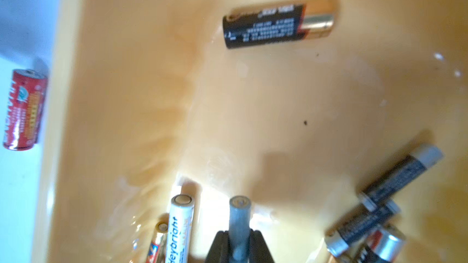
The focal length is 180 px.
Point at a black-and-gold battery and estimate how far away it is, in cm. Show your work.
Location: (297, 19)
Edge pixels: (223, 29), (336, 15)
Size in pixels = √((336 − 223)² + (29 − 15)²) = 114 px
Actual size ≈ 5.0 cm
Depth = focal length × actual size / size in pixels = 180 × 5.0 / 114 = 7.9 cm
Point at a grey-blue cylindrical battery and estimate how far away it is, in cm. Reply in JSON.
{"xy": [424, 156], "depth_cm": 9.1}
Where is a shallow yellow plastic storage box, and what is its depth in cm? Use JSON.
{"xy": [185, 118], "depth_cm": 10.6}
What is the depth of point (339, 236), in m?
0.106
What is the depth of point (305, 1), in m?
0.088
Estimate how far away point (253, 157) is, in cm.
10.6
